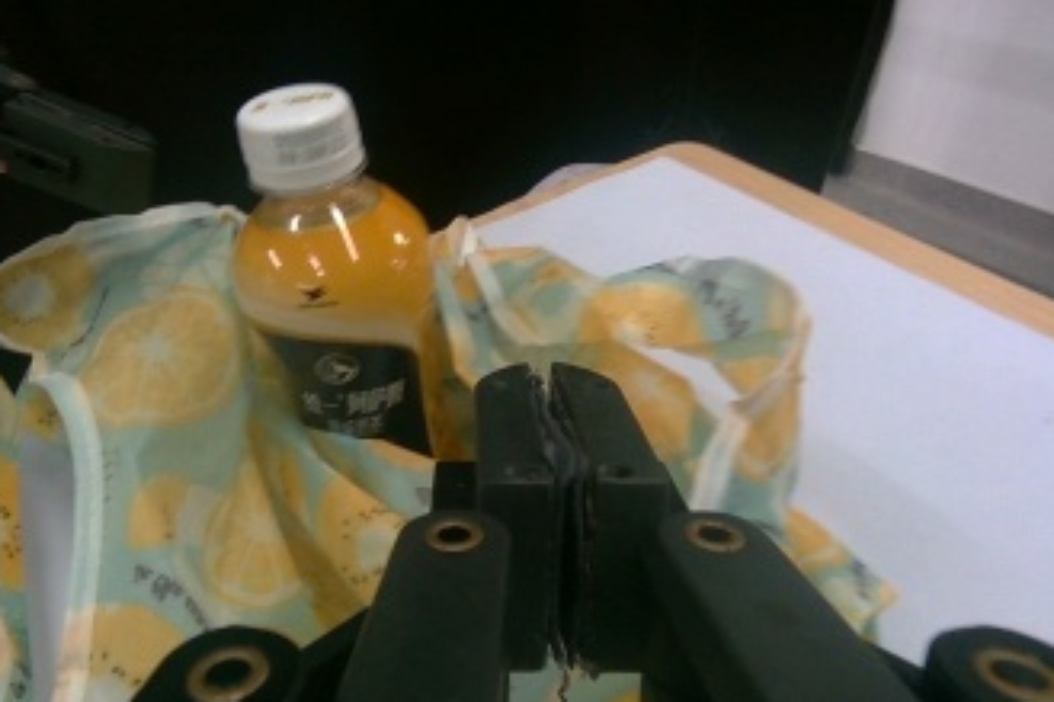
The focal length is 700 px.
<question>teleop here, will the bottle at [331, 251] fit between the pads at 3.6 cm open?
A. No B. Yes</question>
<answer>A</answer>
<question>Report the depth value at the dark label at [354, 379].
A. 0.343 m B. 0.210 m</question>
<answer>B</answer>
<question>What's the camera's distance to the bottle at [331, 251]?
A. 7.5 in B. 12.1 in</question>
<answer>A</answer>
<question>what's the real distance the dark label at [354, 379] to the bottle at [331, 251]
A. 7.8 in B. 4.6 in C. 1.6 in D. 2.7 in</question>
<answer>C</answer>
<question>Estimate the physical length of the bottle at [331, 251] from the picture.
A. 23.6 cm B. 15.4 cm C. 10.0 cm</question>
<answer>C</answer>
